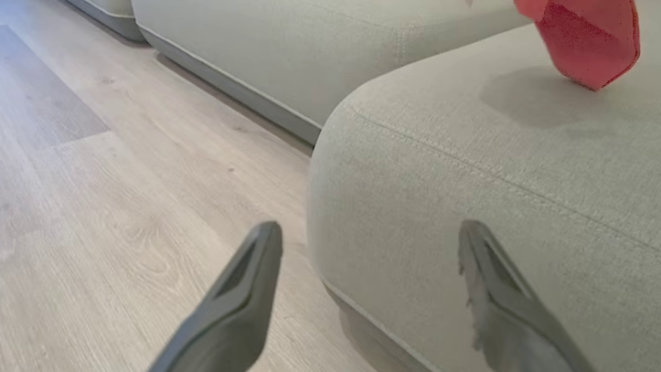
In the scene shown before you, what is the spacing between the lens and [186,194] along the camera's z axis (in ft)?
2.978

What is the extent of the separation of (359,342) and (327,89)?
0.450 m

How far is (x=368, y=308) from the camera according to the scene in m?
0.492

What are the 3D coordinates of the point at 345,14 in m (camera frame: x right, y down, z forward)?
(0.025, -0.302, 0.780)

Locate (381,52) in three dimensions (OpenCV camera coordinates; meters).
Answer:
(0.082, -0.217, 0.718)

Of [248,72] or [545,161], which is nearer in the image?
[545,161]

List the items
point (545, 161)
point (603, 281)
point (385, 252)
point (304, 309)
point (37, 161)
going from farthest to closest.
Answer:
1. point (37, 161)
2. point (304, 309)
3. point (385, 252)
4. point (545, 161)
5. point (603, 281)

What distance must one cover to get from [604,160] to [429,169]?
141 mm

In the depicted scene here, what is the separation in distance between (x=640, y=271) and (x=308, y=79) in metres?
0.695

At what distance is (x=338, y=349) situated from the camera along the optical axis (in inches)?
23.87

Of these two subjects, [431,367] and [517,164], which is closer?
[517,164]

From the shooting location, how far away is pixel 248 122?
45.57 inches

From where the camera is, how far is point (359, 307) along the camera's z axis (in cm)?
50.7

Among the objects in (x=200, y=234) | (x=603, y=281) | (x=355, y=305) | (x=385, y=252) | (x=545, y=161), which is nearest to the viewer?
(x=603, y=281)

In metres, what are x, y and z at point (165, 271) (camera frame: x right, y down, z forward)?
(-0.259, 0.133, 0.734)

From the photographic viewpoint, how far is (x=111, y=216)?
0.851 m

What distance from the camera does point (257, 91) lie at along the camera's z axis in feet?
3.422

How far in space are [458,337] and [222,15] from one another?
932 millimetres

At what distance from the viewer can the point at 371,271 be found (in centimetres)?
46.6

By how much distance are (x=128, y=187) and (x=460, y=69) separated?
0.714m

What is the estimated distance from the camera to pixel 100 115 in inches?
46.88

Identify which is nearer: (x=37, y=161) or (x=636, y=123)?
(x=636, y=123)

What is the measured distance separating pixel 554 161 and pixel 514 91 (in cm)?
10.8
